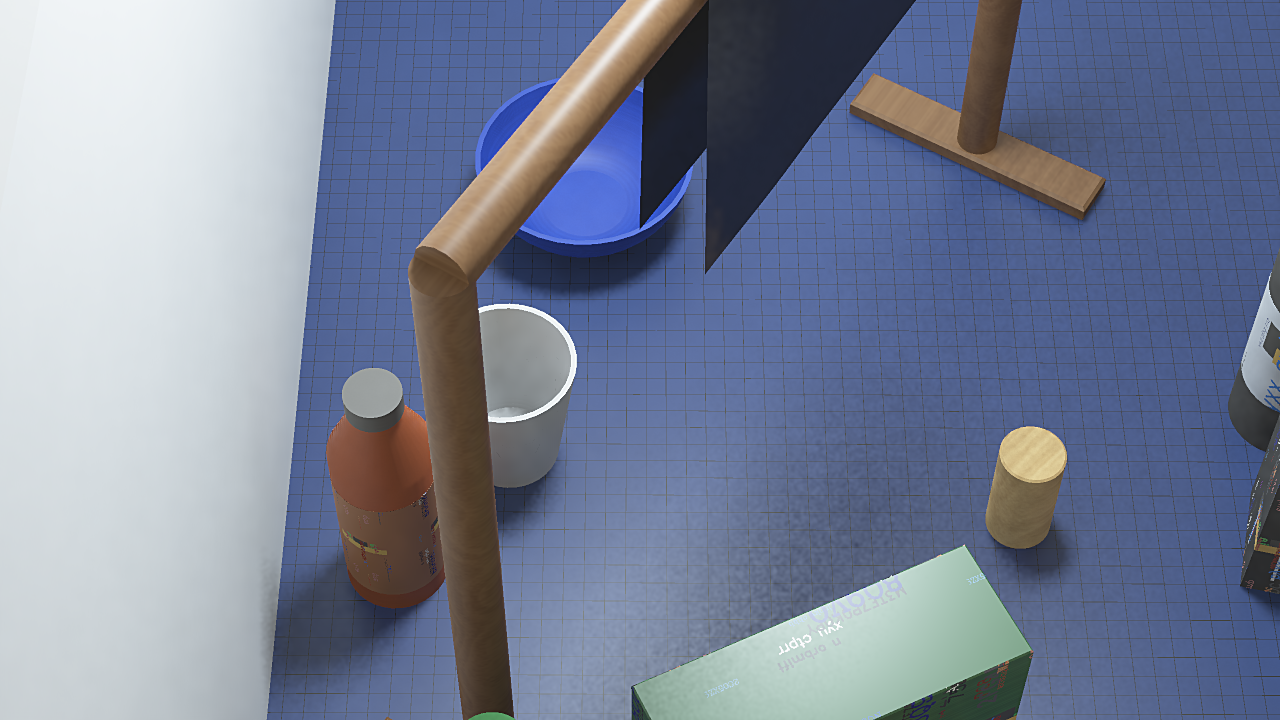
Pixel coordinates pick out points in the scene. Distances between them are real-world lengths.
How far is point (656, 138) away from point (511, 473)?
1.140 feet

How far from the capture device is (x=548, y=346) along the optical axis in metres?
1.396

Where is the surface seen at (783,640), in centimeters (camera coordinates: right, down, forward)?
(6.2, 12.1, 109.9)

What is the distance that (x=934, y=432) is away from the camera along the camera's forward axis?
56.71 inches

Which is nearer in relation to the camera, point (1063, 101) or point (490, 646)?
point (490, 646)

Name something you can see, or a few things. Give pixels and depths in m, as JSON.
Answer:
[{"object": "cylinder", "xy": [1025, 487], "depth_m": 1.345}]

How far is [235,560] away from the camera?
1.233 meters

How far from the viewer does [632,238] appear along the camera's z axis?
146.6 cm

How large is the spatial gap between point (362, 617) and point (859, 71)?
41.0 centimetres

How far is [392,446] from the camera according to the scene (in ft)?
4.160

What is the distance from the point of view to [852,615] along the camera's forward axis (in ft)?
3.629

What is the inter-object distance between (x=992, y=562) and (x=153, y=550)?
53.5cm

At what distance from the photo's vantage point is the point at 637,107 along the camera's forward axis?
1.534m

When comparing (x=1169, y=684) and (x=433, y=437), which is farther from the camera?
(x=1169, y=684)

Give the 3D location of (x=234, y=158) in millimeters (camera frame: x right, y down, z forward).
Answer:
(-196, -97, 1227)

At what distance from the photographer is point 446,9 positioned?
1626 millimetres

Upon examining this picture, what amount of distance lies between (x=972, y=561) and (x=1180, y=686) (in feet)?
0.916

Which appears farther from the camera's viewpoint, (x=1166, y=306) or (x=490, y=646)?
(x=1166, y=306)
